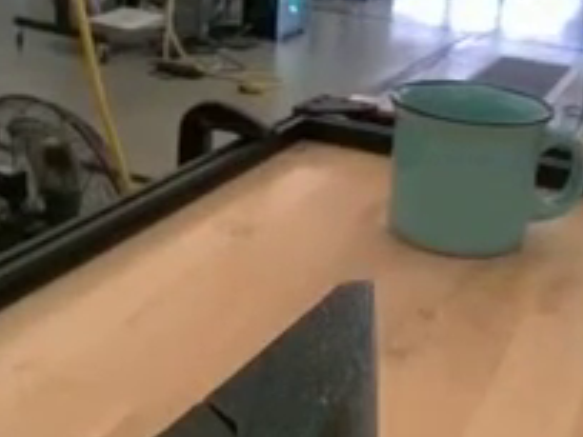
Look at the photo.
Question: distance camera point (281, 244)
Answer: 62.0 cm.

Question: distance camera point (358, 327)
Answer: 9.4 cm.

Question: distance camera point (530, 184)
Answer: 61.2 cm.

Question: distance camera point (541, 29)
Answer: 514.5 cm.

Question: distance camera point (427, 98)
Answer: 65.0 cm.

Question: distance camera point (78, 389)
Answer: 44.7 cm.

